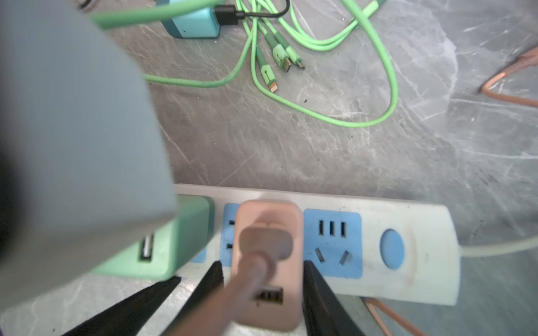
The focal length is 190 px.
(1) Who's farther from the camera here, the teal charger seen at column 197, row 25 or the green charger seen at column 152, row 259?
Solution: the teal charger
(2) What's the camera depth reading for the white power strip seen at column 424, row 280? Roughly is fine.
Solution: 10 cm
